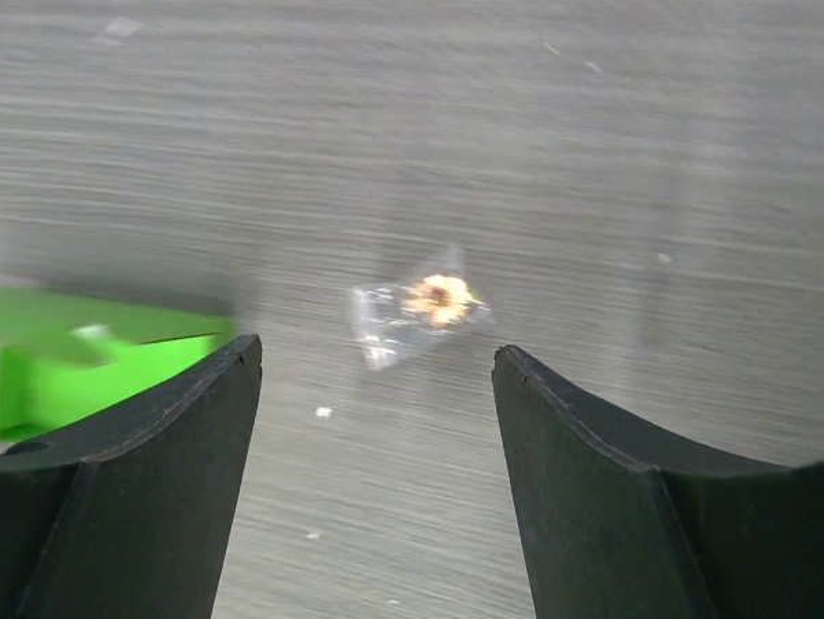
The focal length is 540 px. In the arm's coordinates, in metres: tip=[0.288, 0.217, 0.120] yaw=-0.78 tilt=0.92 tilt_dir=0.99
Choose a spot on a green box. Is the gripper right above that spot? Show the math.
Green box: pixel (72, 356)
Spot straight below the gripper: (435, 330)
Error right in the picture: about -0.097 m
Error up in the picture: about -0.004 m
Picture right, in the arm's axes = (cos(yaw), sin(yaw)) = (cos(-0.78), sin(-0.78)) = (0.711, -0.703)
Picture up, in the arm's axes = (-sin(yaw), cos(yaw)) = (0.703, 0.711)
Move = error right * picture right + error up * picture up = -0.097 * (0.711, -0.703) + (-0.004) * (0.703, 0.711) = (-0.072, 0.065) m
Goal = tip + move = (0.288, 0.217) + (-0.072, 0.065) = (0.216, 0.282) m
Distance to move = sqrt((-0.072)^2 + 0.065^2) = 0.097 m
Lined up (within 0.02 m)? 0.097 >= 0.02, so no
